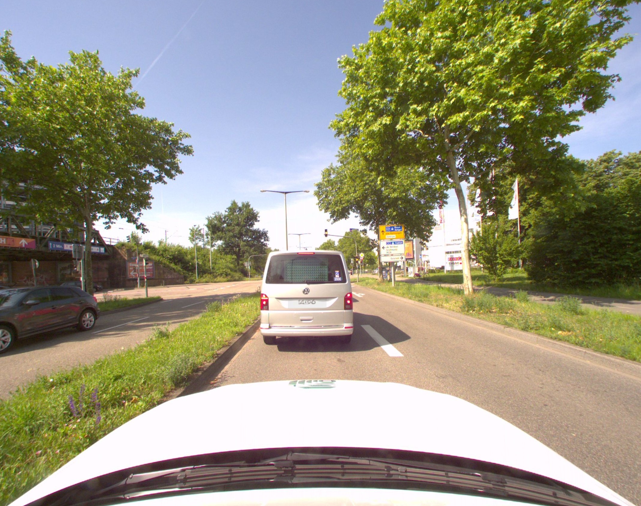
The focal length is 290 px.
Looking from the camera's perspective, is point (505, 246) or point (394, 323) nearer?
point (394, 323)

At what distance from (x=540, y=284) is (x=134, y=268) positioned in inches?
1953

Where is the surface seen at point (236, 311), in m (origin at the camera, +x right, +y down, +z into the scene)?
(-2.51, 1.72, 8.52)

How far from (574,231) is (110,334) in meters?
19.7

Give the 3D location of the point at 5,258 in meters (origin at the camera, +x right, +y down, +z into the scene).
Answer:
(-41.98, 0.76, 37.14)

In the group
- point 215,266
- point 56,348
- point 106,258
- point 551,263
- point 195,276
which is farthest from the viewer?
point 215,266

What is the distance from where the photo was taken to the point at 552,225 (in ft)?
53.2

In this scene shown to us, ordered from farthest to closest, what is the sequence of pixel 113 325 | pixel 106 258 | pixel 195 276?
pixel 195 276
pixel 106 258
pixel 113 325

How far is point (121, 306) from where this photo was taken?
14.5 metres

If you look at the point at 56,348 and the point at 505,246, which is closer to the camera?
the point at 56,348

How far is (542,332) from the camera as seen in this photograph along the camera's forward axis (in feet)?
20.0

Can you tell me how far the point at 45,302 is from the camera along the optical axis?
761 cm

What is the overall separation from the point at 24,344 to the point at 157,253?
47813 mm

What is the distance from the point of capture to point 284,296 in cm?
544

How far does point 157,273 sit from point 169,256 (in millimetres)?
4354

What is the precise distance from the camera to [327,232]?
32.0 metres

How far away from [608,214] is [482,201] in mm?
5312

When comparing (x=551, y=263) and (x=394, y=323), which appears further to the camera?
(x=551, y=263)

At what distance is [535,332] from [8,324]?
39.0 ft

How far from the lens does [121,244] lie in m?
44.3

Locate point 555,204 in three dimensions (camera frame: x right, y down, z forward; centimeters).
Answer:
(951, -191, 1242)

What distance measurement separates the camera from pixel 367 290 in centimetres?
2206

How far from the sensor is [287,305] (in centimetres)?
545
